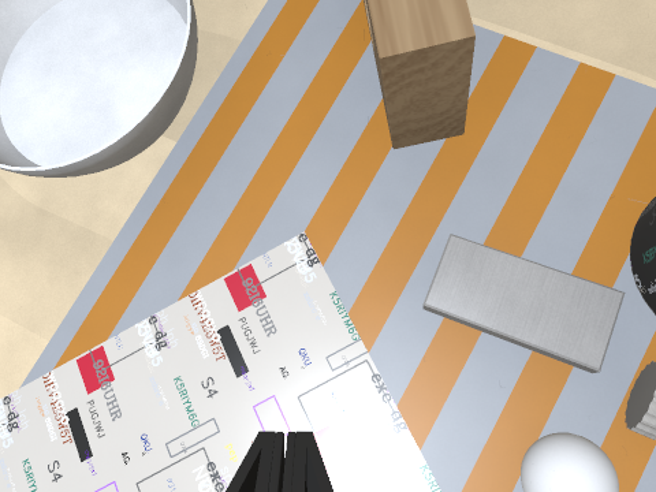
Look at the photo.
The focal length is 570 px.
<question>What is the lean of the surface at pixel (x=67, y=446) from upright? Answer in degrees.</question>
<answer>about 90°</answer>
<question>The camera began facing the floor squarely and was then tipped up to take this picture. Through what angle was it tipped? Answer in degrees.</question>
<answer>about 19°</answer>
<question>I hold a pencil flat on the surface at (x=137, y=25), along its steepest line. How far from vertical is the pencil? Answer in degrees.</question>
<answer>about 90°</answer>
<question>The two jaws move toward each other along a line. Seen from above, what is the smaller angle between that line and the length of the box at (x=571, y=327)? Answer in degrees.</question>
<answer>about 23°</answer>
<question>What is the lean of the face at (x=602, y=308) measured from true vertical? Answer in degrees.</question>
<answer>about 90°</answer>
